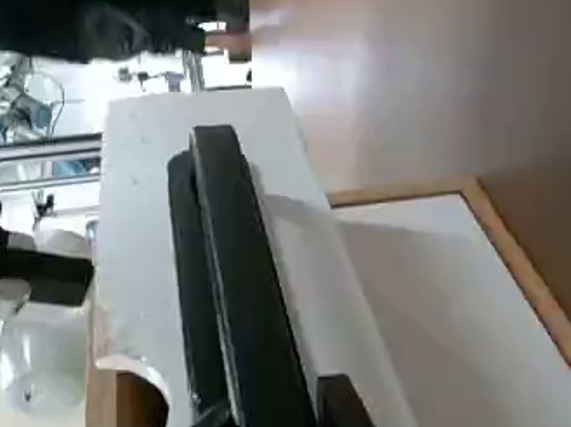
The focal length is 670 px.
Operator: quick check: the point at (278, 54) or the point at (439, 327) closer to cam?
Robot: point at (439, 327)
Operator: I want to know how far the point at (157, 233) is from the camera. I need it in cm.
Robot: 23.6
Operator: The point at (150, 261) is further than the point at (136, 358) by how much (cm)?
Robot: 3.0
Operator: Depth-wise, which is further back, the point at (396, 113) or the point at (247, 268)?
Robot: point at (396, 113)
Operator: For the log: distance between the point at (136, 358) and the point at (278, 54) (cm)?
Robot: 86.3
